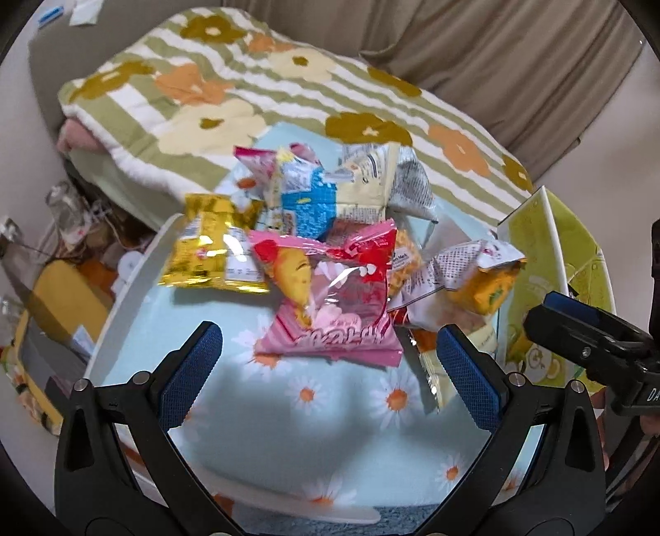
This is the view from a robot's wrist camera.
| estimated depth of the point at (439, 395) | 19.9 cm. |
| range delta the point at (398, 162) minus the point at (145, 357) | 7.7 cm. |
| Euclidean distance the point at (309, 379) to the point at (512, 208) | 93.9 cm. |
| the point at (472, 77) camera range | 89.8 cm. |
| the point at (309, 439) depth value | 17.4 cm. |
